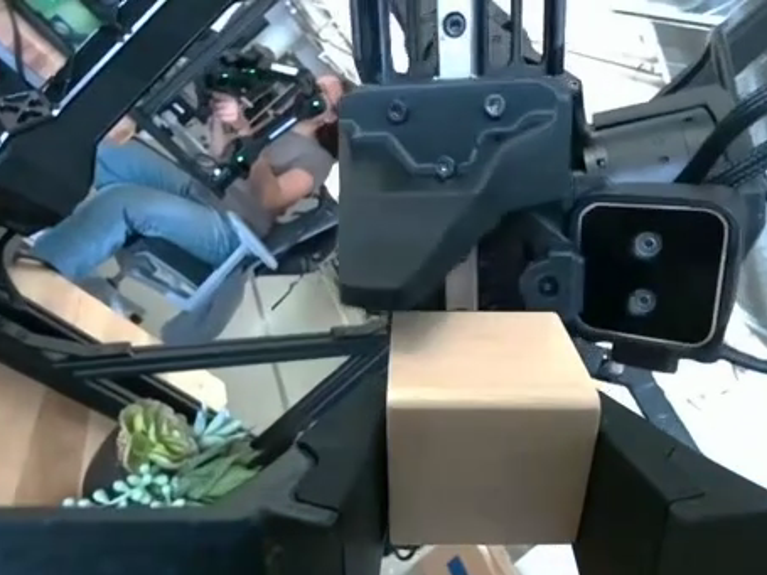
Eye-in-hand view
**Question:** 2 cm: is the pale wooden rectangular block at (493, 402) wider than that? Yes or no?
**Answer:** Yes

**Question:** How far away does the pale wooden rectangular block at (493, 402) sit from the point where this was shot? I need it in cm.
**Answer:** Roughly 8.5 cm.

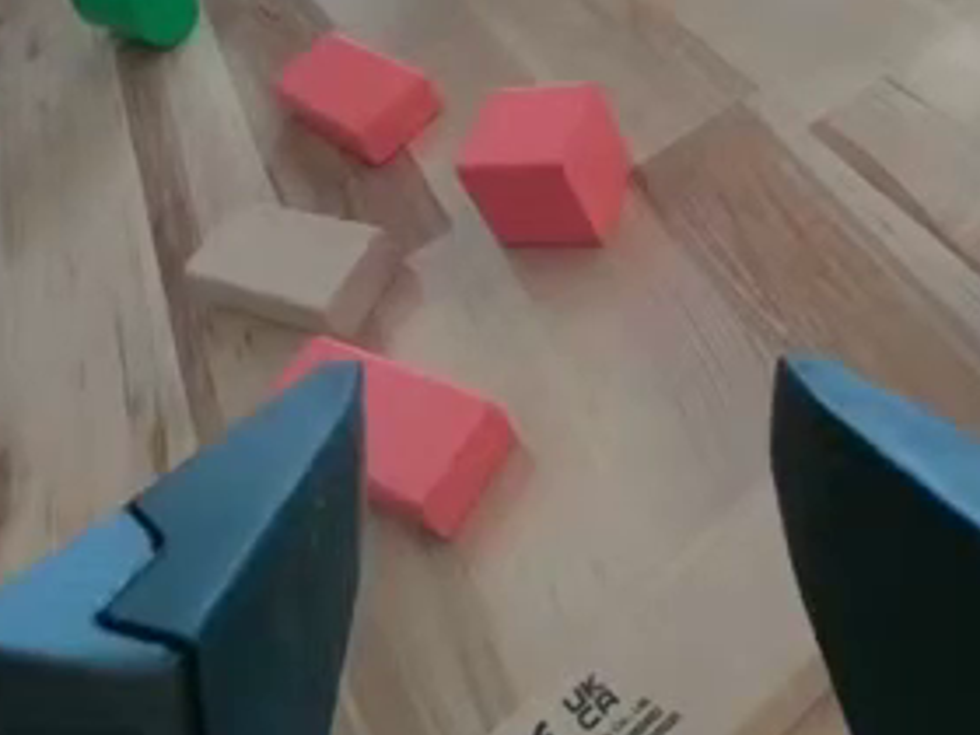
**Question:** 3 cm: is the red block at (547, 155) wider than that? Yes or no?
**Answer:** Yes

**Question:** How far away does the red block at (547, 155) sit from the point where this was shot? I need it in cm.
**Answer:** Roughly 27.5 cm.

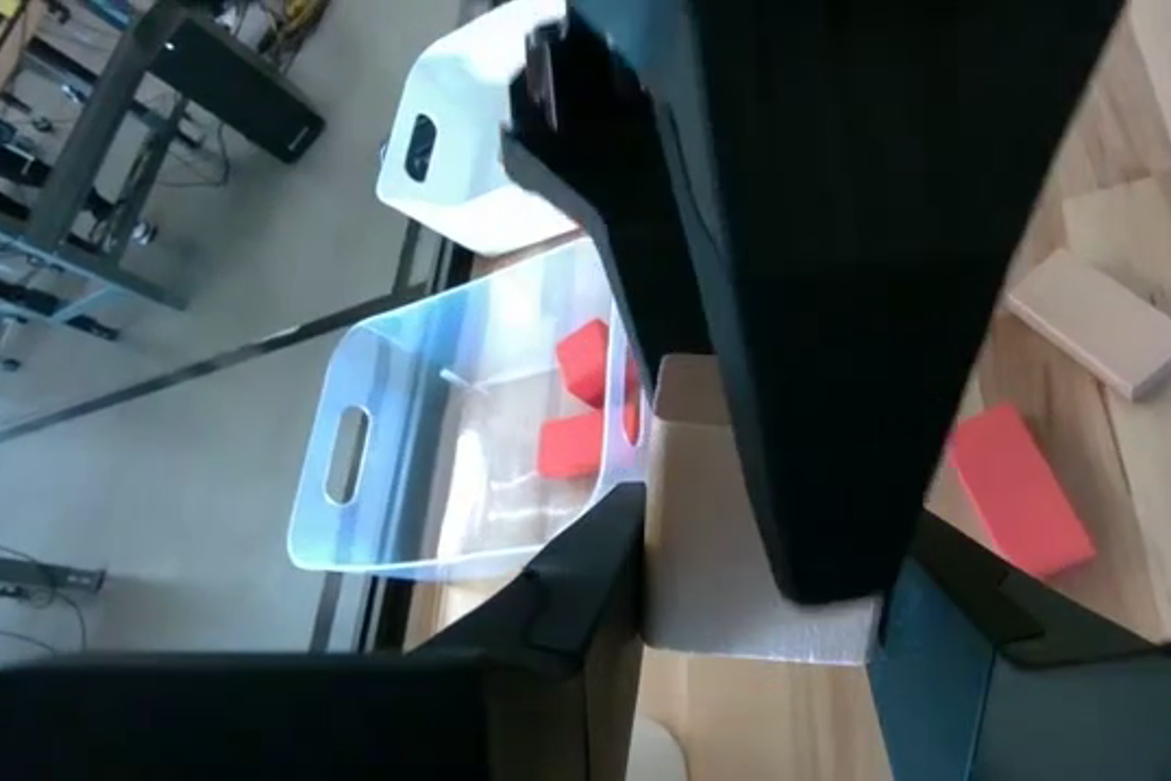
**Question:** How far away does the red block at (1015, 494) sit from the point where this was shot? I need it in cm.
**Answer:** Roughly 25.0 cm.

